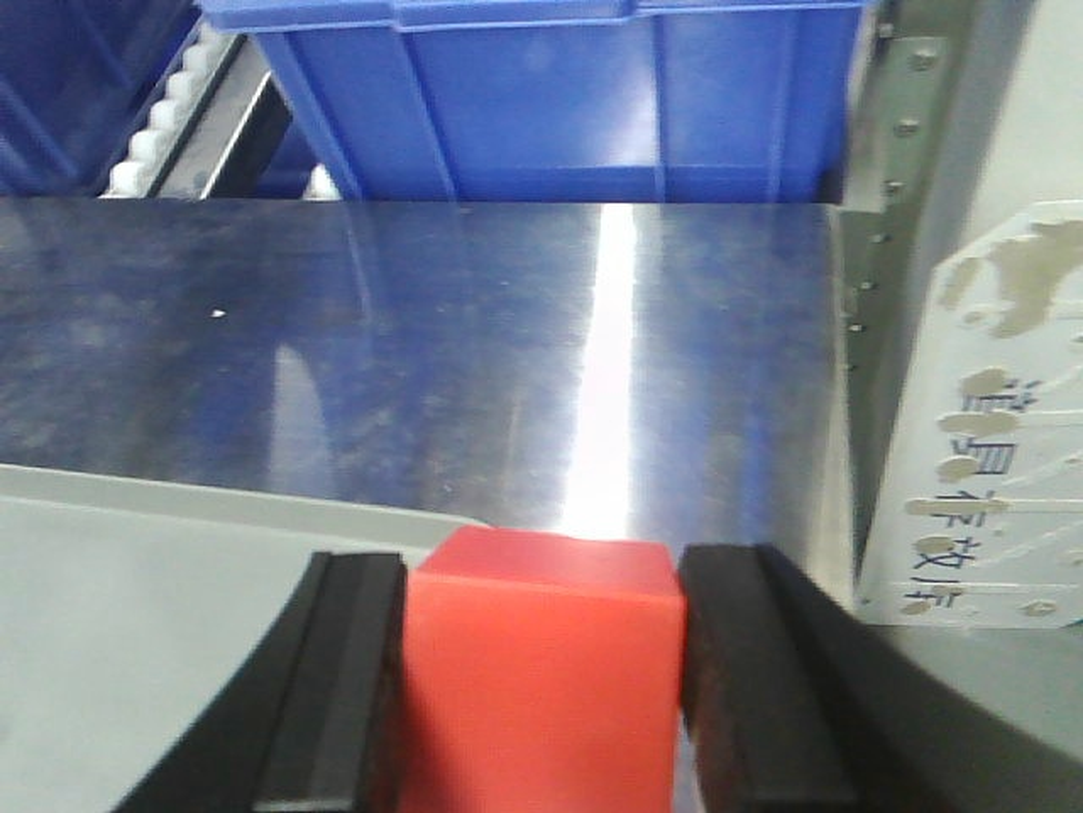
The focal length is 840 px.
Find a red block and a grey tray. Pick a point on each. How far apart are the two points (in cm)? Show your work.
Red block: pixel (542, 669), depth ≈ 9.8 cm
Grey tray: pixel (153, 542), depth ≈ 39.6 cm
Gap in the image plane ≈ 18.8 cm
Depth gap = 39.6 − 9.8 = 29.8 cm
Straight-line distance = √(gap in the image plane² + depth gap²) = √(18.8² + 29.8²) = 35.2 cm
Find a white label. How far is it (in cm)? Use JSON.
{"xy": [999, 424], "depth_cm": 83.6}
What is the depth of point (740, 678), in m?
0.088
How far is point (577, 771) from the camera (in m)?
0.099
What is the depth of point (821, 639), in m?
0.088
